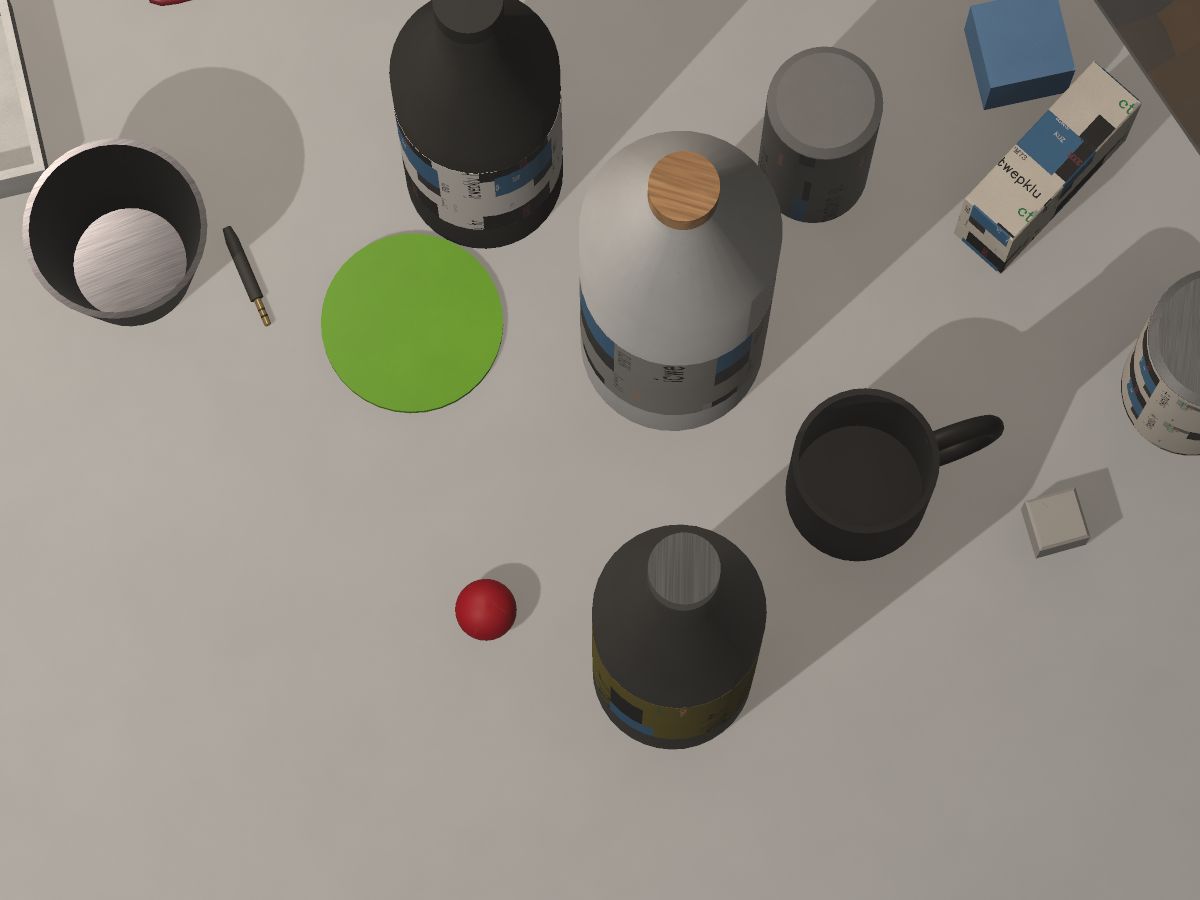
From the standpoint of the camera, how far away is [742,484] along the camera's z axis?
225.6 centimetres

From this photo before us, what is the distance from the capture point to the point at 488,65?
6.695ft

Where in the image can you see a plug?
[245, 272]

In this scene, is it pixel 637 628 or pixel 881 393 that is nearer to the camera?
pixel 637 628

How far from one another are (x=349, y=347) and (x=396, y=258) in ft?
0.16

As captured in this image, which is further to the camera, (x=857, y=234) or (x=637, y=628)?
(x=857, y=234)

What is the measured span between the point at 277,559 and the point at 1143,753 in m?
0.42

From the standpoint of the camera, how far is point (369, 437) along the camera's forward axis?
7.415 ft

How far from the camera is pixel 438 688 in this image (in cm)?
223.8

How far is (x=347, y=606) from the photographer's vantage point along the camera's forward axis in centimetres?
224.5

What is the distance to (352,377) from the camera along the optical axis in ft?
7.42

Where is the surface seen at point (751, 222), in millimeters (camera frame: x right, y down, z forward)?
(64, -97, 2014)

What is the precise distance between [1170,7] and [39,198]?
49.32 inches

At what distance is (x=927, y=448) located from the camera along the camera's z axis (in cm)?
219.6

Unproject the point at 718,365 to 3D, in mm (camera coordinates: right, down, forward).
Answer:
(53, -38, 2128)

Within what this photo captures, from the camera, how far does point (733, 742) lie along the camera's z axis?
223.3cm

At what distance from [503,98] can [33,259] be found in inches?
10.40

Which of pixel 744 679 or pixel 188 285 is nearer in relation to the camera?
pixel 744 679

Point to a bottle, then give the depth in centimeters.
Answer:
(676, 635), 200.8 centimeters
